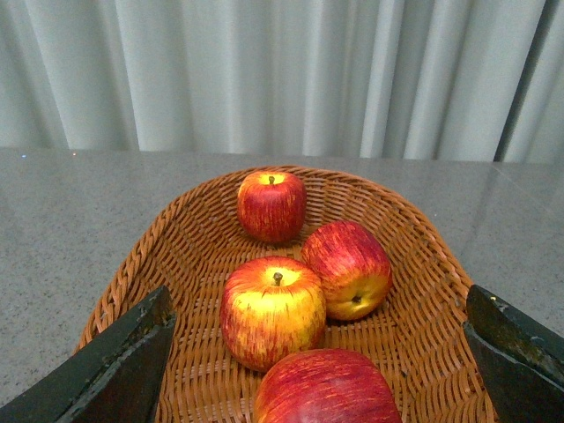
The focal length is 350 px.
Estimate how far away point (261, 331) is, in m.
0.204
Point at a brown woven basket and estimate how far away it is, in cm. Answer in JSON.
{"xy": [195, 242], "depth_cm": 33.2}
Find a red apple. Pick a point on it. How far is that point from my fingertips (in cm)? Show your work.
Where the fingertips would meet: at (312, 290), depth ≈ 10.2 cm
Red apple: at (330, 385), depth ≈ 15.7 cm
Forward = object depth − fingertip depth = 15.7 − 10.2 = 5.5 cm
Right of the fingertips ≈ 1.3 cm
Down from the fingertips ≈ 5.4 cm
Total distance = √(forward² + right² + down²) = √(5.5² + 1.3² + 5.4²) = 7.8 cm
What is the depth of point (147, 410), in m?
0.084
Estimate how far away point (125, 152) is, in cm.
63.6
